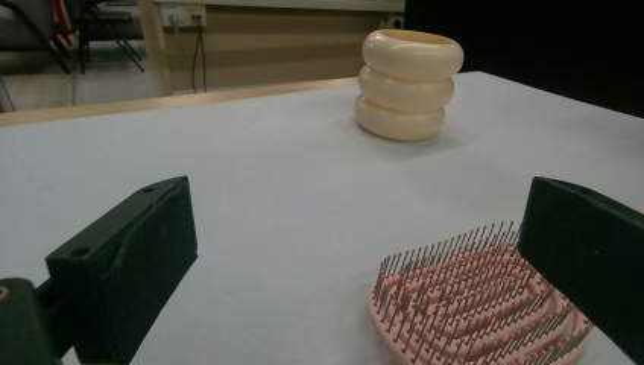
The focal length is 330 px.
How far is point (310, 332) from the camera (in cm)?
16.5
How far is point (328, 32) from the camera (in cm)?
169.8
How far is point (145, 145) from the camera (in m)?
0.313
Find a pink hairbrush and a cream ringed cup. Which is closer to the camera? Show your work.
Pink hairbrush: pixel (477, 303), depth ≈ 16.7 cm
Cream ringed cup: pixel (407, 82), depth ≈ 32.2 cm
Depths: 16.7 < 32.2
Closer to the camera: pink hairbrush
